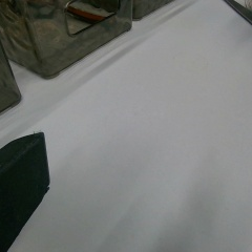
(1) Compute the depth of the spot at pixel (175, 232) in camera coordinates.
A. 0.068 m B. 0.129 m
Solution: B
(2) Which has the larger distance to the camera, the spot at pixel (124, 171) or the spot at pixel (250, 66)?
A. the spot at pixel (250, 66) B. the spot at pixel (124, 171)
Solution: A
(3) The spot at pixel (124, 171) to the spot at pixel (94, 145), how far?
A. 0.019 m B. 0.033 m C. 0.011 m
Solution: B
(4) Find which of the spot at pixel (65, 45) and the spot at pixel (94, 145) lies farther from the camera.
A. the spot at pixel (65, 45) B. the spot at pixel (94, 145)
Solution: A
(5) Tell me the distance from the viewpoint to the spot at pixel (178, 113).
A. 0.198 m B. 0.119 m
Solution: A
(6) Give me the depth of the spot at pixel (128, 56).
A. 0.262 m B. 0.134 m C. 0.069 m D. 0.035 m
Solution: A
